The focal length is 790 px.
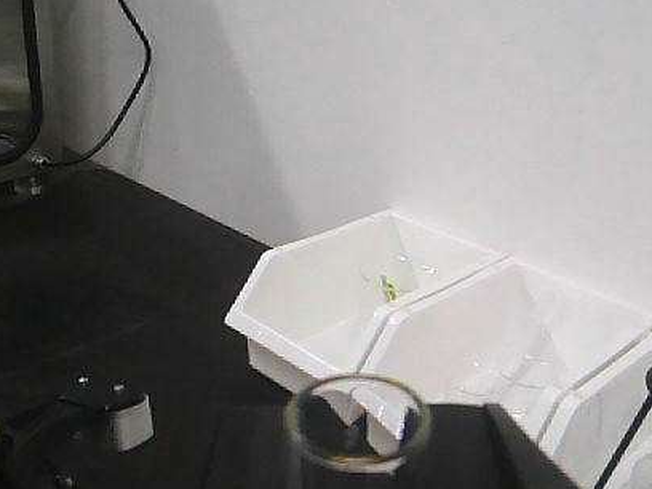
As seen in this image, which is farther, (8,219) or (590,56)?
(8,219)

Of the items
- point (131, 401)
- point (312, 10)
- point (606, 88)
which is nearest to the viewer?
point (131, 401)

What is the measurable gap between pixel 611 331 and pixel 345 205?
34.1 centimetres

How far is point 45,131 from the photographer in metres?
1.119

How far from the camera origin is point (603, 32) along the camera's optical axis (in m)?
0.661

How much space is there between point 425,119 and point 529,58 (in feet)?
0.440

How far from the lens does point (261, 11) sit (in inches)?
37.01

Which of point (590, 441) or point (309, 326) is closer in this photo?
point (590, 441)

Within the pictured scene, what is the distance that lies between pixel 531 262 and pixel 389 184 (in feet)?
0.611

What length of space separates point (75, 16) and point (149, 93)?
0.198 m

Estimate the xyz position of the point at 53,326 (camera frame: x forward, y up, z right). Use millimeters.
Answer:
(825, -85, -281)

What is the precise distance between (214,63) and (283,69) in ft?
0.415

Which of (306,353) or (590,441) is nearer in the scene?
(590,441)

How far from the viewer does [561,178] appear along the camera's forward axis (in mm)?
721

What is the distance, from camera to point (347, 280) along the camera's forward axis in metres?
0.827

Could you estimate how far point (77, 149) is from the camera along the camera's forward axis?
1.306 m

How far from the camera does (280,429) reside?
111 mm

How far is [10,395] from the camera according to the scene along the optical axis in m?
0.713

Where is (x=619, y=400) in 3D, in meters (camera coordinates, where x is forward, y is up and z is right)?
(0.593, -0.118, 0.222)

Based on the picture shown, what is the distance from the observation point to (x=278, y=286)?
2.501 feet

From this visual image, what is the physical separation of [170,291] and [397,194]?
0.926ft

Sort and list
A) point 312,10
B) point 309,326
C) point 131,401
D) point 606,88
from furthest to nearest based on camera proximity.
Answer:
1. point 312,10
2. point 309,326
3. point 606,88
4. point 131,401

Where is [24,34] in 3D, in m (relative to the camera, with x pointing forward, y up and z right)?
(1.058, 0.277, -0.396)
